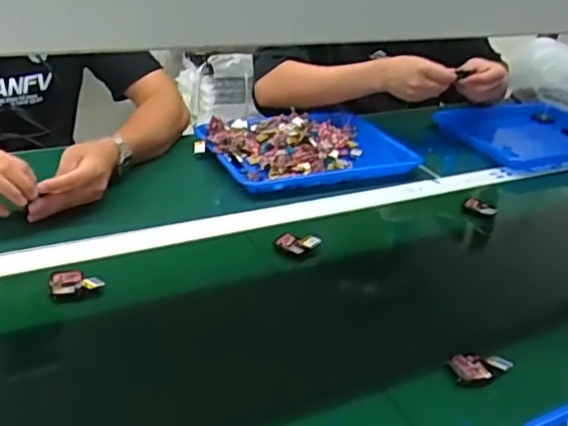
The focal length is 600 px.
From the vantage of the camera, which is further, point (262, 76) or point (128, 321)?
point (262, 76)

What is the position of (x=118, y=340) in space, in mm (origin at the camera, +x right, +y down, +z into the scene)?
(-181, 138, 649)

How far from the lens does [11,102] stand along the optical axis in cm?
101.8

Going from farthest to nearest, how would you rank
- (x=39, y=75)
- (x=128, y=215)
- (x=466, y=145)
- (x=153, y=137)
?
1. (x=466, y=145)
2. (x=39, y=75)
3. (x=153, y=137)
4. (x=128, y=215)

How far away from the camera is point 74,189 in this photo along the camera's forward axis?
2.455 ft

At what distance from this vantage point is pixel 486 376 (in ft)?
1.950

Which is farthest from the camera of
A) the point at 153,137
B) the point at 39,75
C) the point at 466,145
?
the point at 466,145

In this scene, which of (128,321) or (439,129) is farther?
(439,129)

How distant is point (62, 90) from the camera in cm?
102.9

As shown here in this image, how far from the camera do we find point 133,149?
0.888 m

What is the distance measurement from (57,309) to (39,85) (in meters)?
0.537

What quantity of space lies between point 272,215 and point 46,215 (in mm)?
294

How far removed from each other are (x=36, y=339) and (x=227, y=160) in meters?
0.415

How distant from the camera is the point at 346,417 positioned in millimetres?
582

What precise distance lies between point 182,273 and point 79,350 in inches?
5.70

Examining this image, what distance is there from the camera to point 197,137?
997 mm

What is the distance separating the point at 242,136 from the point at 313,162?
12.9cm

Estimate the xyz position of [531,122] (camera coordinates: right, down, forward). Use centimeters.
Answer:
(53.0, -19.5, 130.7)

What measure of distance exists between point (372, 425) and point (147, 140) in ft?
1.794

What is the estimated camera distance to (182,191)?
0.856 meters

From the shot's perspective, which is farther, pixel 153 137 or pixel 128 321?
pixel 153 137

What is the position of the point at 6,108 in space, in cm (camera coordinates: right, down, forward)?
(-47.7, -18.1, 101.7)

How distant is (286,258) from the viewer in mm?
767
